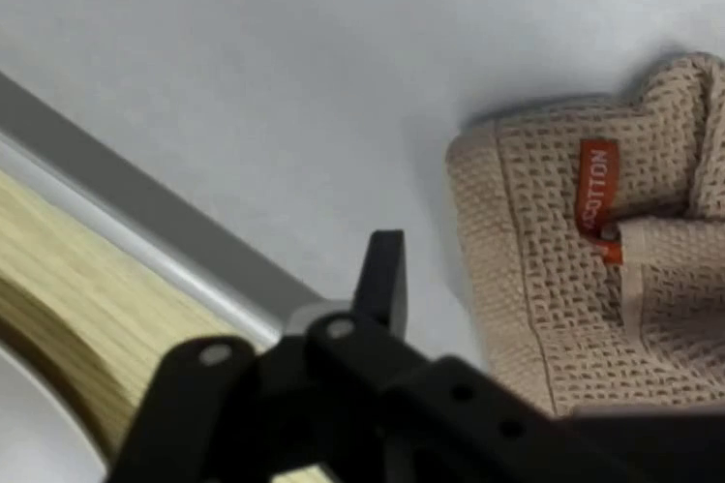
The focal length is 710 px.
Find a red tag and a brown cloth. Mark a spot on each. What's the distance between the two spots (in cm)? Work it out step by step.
Red tag: pixel (600, 151), depth ≈ 21.5 cm
Brown cloth: pixel (661, 330), depth ≈ 22.2 cm
Difference in the image plane ≈ 6.0 cm
Depth difference = 22.2 - 21.5 = 0.7 cm
Total distance = √(difference in the image plane² + depth difference²) = √(6.0² + 0.7²) = 6.0 cm
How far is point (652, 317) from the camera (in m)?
0.225
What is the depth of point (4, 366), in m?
0.255
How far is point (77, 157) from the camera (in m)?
0.235
